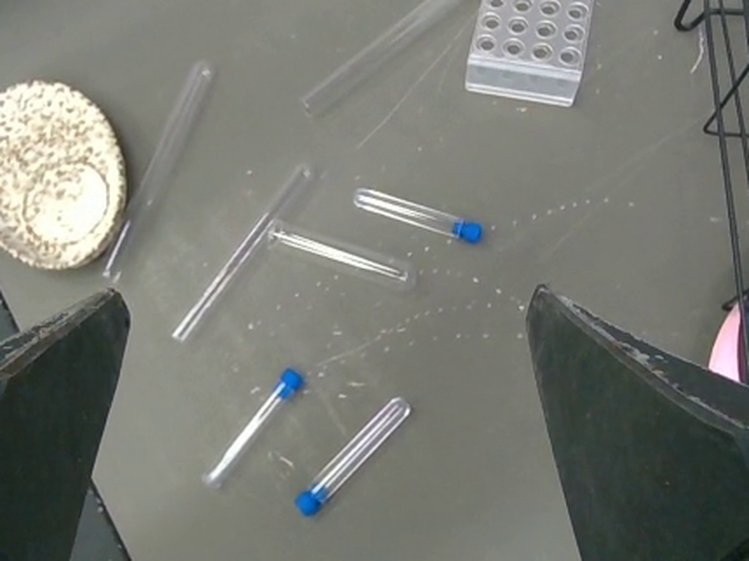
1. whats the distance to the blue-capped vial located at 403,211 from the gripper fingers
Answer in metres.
0.319
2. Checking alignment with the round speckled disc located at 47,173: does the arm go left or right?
left
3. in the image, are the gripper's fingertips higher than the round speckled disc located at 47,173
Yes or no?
no
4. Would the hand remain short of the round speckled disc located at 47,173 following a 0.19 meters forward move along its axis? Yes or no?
yes
